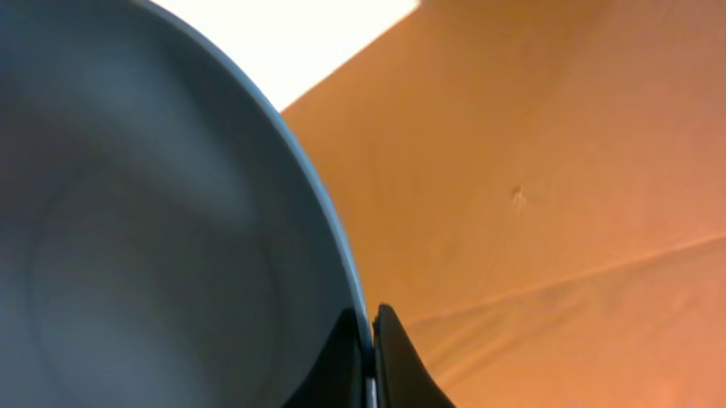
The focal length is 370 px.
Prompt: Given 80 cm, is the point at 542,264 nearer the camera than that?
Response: Yes

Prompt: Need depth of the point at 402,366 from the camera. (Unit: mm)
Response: ~64 mm

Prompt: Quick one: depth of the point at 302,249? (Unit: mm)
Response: ~115 mm

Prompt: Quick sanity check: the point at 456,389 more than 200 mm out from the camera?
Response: Yes

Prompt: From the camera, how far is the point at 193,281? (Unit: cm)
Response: ~12.4 cm

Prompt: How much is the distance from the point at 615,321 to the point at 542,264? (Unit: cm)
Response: ~8.7 cm

